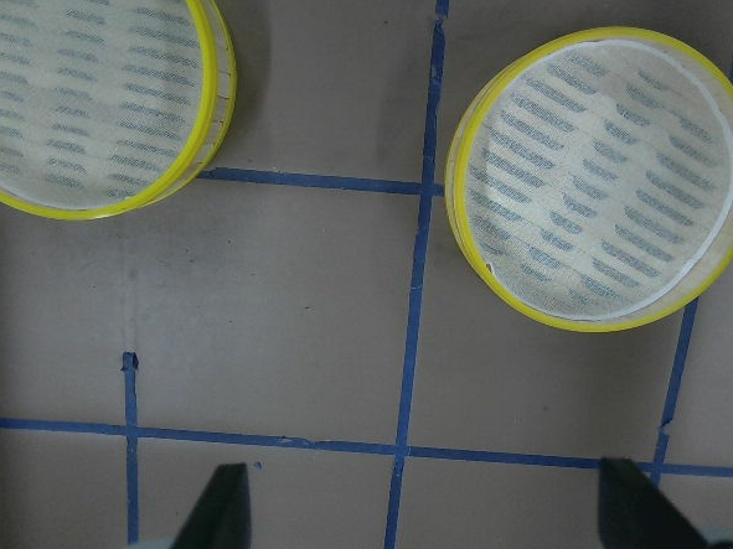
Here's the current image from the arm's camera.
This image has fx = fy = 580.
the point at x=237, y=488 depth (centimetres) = 13.6
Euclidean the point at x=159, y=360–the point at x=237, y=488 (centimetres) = 41.0
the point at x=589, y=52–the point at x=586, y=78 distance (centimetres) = 1.8
